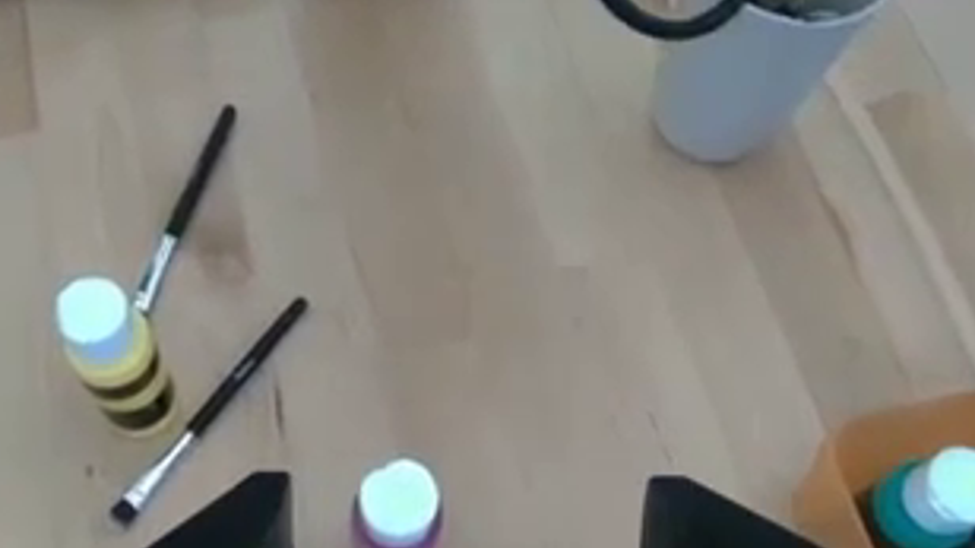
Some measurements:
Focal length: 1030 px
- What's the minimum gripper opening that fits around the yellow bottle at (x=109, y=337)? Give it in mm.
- 32 mm.
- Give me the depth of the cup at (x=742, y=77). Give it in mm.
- 451 mm.
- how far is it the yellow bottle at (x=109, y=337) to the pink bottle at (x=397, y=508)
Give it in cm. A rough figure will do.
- 12 cm.
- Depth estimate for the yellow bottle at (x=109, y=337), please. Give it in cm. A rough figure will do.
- 38 cm.
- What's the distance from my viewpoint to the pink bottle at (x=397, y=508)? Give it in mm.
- 349 mm.
